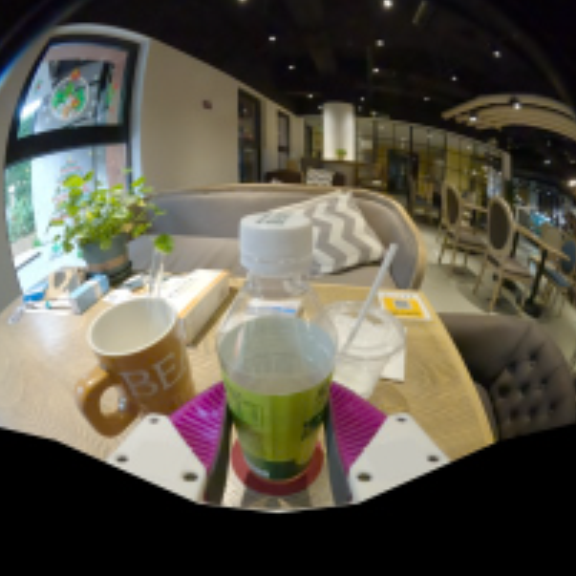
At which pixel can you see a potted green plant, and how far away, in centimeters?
(101, 224), 44.2 centimeters

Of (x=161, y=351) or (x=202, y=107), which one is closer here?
(x=161, y=351)

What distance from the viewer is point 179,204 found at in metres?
1.435

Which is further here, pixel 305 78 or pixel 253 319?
pixel 305 78

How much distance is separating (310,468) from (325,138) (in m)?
5.108

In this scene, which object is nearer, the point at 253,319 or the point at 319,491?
the point at 253,319

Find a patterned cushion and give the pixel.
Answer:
[330, 230]

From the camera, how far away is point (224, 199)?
1.377 metres

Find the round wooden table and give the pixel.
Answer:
(30, 368)

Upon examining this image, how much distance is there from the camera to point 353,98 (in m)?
3.761

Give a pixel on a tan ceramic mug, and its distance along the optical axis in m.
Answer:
[136, 365], 0.158 m

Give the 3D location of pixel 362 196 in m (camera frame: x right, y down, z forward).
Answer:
(0.410, -0.499, 1.265)

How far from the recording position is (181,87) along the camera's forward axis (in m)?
1.654

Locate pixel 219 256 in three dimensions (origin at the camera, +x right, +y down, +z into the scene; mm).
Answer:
(-349, -160, 1234)

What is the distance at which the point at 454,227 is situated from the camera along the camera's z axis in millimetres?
2224

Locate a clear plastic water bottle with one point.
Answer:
[276, 368]

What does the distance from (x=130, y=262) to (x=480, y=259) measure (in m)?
4.116

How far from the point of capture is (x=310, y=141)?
5.371 meters

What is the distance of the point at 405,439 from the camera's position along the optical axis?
77mm

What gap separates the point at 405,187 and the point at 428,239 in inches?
83.77

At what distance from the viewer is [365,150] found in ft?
16.164

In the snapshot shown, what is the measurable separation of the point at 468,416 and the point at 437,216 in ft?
18.213
